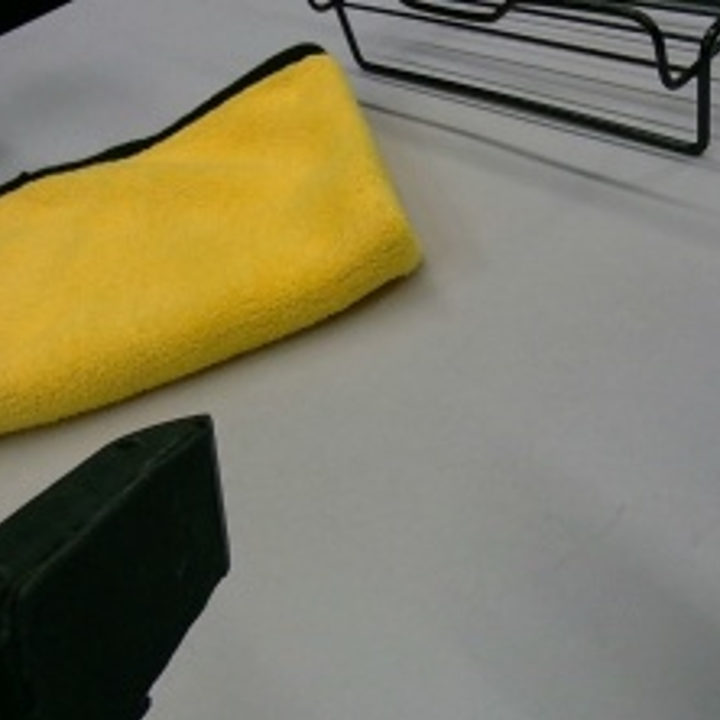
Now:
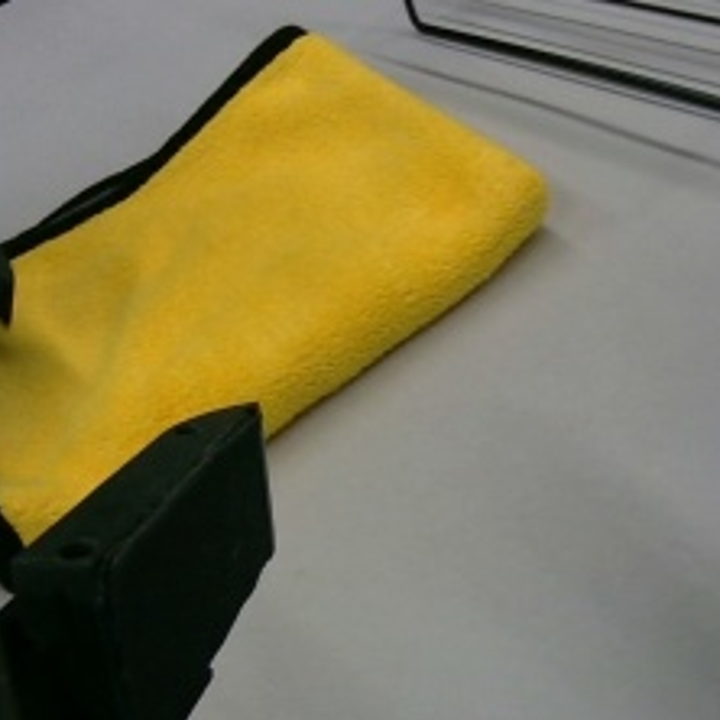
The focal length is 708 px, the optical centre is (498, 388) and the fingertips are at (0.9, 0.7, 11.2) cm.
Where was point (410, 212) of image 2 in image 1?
[294, 233]
